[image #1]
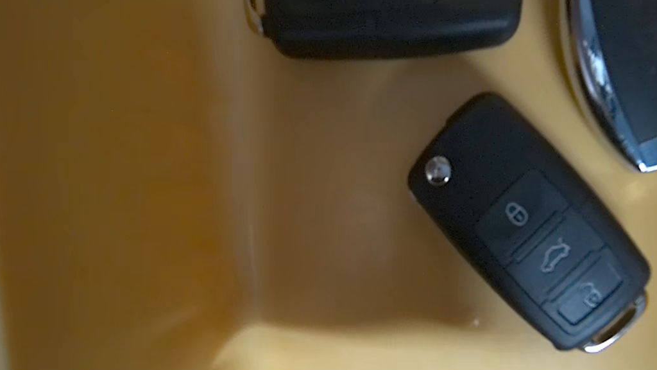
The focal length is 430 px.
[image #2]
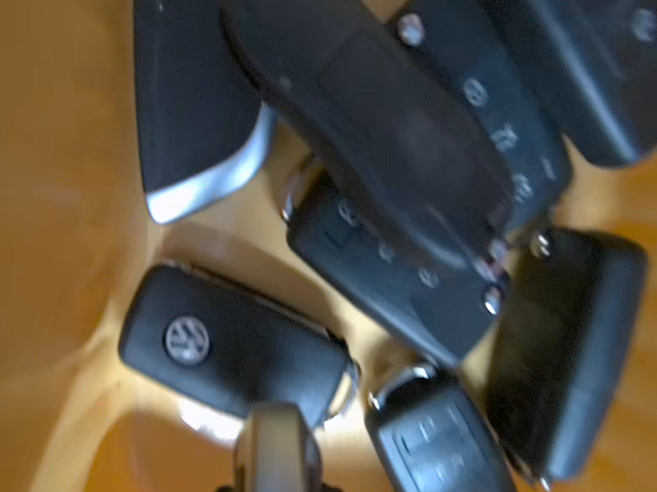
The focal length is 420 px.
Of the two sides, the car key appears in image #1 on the right.
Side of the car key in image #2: right.
